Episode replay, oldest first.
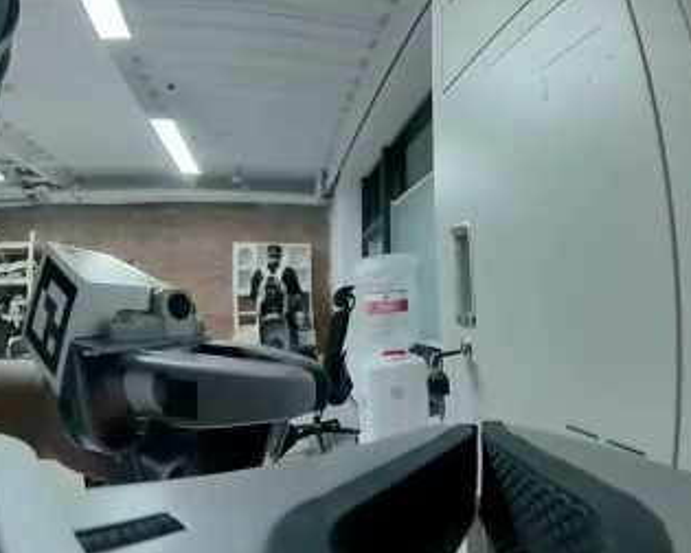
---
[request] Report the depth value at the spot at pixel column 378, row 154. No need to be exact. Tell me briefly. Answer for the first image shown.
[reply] About 3.3 m from the camera.
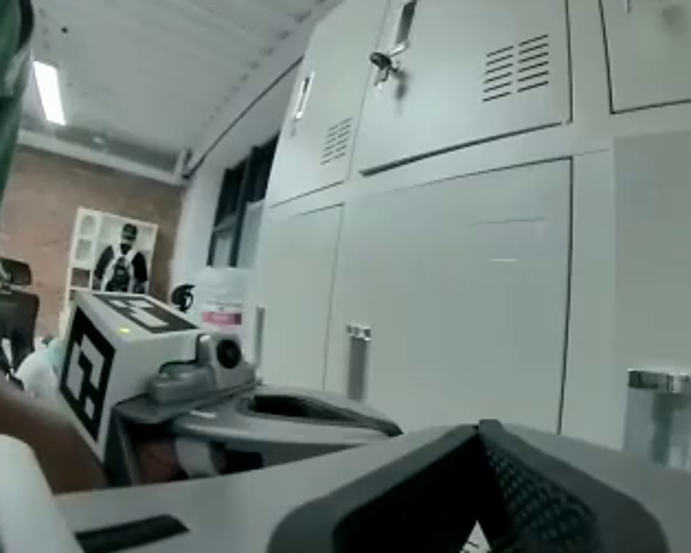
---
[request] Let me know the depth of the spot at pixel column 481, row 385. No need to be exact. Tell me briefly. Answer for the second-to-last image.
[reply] Approximately 0.3 m.
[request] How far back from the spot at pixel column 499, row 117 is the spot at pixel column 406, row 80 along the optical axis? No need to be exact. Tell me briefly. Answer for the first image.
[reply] Around 1.8 m, I think.
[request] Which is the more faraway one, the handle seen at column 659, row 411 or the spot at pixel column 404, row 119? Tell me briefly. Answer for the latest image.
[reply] The more distant is the spot at pixel column 404, row 119.
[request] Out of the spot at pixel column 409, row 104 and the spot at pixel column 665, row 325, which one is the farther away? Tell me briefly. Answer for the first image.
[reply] the spot at pixel column 409, row 104
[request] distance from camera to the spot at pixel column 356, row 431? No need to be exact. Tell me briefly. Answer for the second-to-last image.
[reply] 2.6 m from the camera.
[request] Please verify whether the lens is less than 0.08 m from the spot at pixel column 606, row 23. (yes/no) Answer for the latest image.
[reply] No.
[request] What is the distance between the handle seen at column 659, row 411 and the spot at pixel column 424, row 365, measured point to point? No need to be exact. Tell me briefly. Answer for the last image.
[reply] 0.2 m or so.
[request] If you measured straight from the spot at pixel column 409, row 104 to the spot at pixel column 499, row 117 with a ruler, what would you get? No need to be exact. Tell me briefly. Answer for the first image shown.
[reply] About 2.4 m.
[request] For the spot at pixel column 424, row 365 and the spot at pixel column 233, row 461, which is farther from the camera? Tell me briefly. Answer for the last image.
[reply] The spot at pixel column 424, row 365, I'd say.
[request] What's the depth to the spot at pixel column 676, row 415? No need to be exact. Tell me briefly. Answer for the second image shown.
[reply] Roughly 0.1 m.
